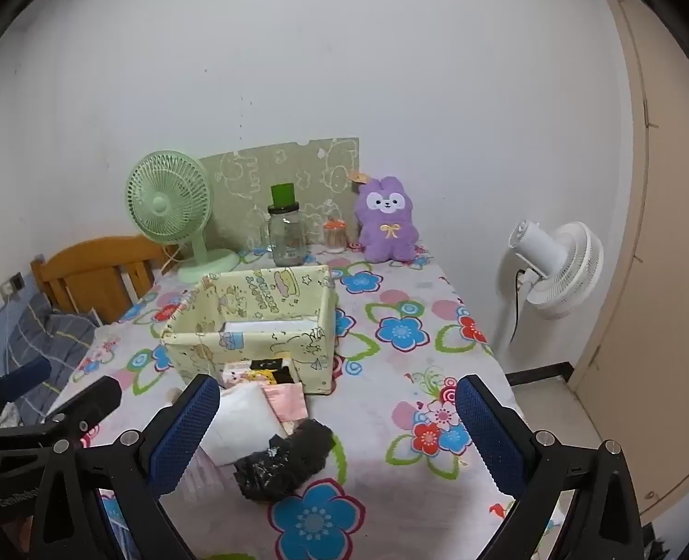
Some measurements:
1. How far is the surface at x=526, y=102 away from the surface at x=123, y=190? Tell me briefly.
roughly 1248 mm
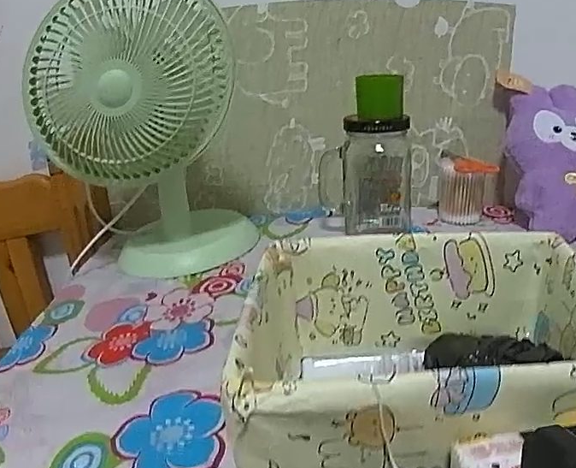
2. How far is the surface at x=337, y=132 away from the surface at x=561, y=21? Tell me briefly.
roughly 337 mm
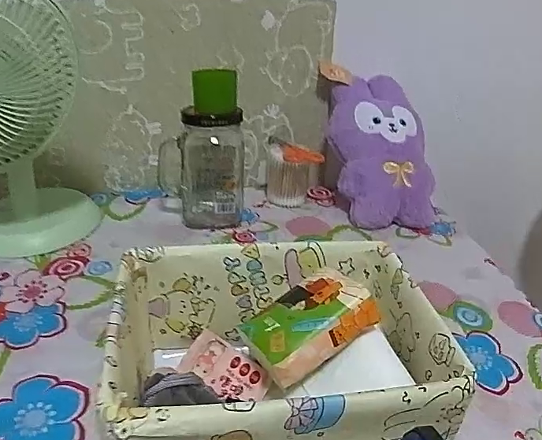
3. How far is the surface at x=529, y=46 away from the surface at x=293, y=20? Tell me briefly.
roughly 420 mm
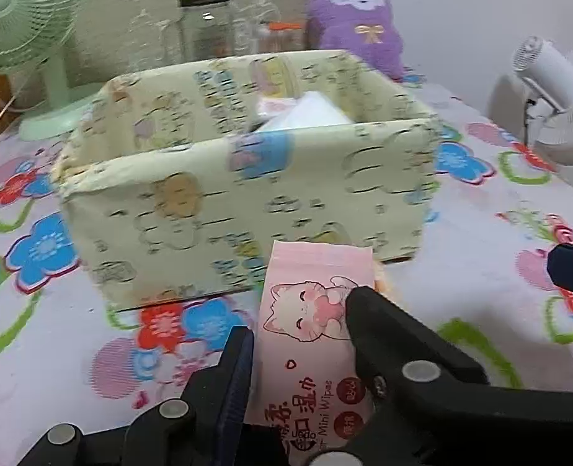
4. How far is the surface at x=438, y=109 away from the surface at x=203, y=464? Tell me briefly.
roughly 482 mm
